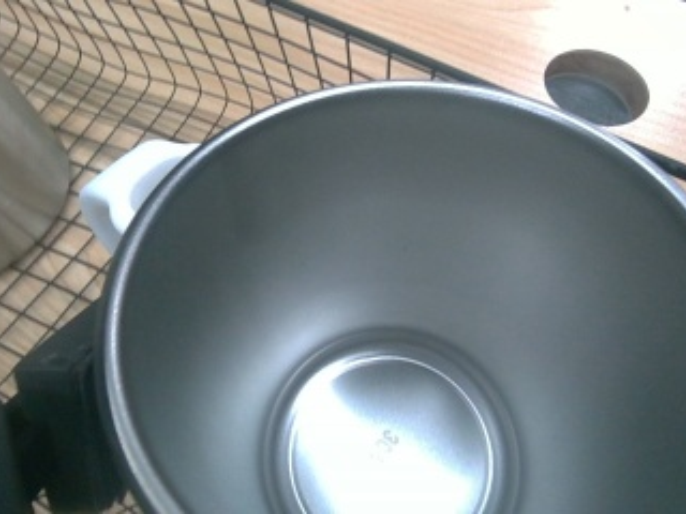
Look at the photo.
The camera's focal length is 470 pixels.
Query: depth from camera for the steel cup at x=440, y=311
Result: approx. 11.5 centimeters
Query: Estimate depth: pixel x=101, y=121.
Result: approx. 21.4 centimeters
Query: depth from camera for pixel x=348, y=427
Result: approx. 11.4 centimeters
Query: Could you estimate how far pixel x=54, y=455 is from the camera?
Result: approx. 6.6 centimeters
